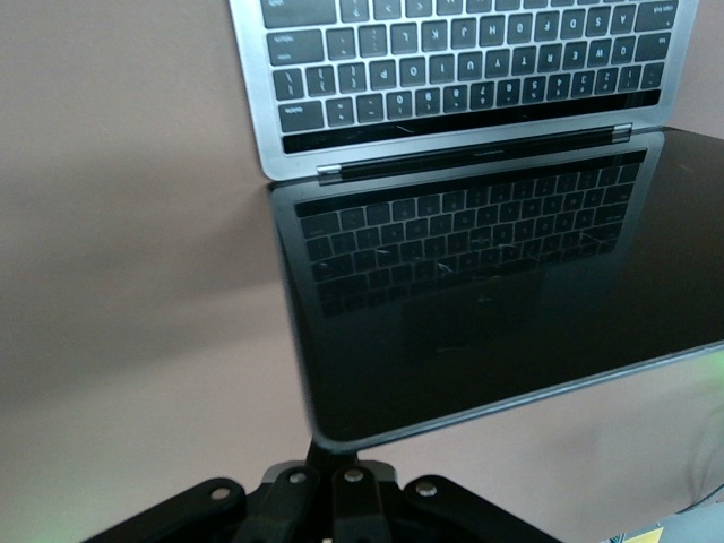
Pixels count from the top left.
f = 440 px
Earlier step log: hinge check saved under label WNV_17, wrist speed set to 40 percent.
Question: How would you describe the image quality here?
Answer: Dim, slightly soft and grainy

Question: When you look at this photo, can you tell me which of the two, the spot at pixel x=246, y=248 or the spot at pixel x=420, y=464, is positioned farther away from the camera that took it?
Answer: Probably the spot at pixel x=420, y=464.

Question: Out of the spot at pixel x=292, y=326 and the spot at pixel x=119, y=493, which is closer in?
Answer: The spot at pixel x=292, y=326 is closer to the camera.

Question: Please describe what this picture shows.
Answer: An open laptop appears upside down on a plain, light surface, its dark screen reflecting the keyboard, with a black gripper at the bottom edge.

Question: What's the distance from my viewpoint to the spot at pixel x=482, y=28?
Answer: That's 267 millimetres.

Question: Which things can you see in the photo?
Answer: An open silver laptop, a black gripper, a plain pale surface, and a bit of cable and something yellow in the lower right corner.

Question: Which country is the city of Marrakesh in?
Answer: Marrakesh is in Morocco.

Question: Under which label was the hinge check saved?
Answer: The hinge check was saved under the label WNV_17.

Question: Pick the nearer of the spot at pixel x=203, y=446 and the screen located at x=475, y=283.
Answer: The closer one is the screen located at x=475, y=283.

